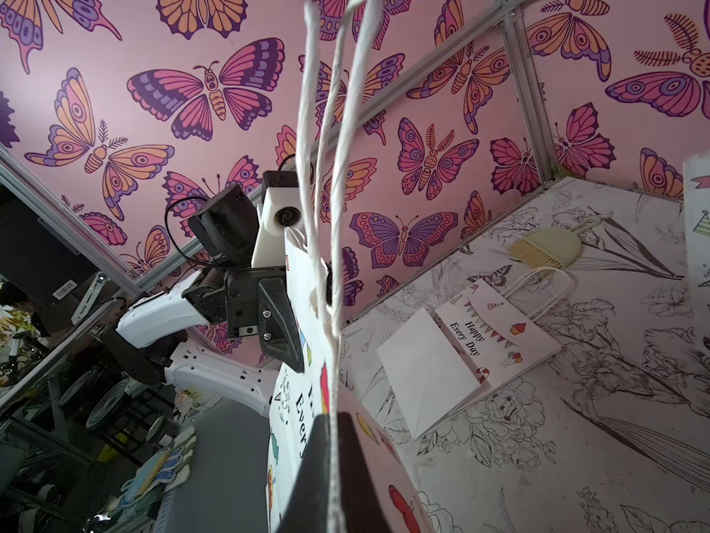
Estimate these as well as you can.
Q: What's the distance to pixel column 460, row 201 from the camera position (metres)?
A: 0.819
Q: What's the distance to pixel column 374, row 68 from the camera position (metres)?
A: 0.641
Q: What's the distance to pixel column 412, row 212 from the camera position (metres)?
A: 0.797
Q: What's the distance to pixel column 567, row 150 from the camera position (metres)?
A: 0.751
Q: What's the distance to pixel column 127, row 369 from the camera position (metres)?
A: 0.453
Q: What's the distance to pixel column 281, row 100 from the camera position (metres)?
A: 0.625
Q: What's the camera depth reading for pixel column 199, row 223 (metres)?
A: 0.296
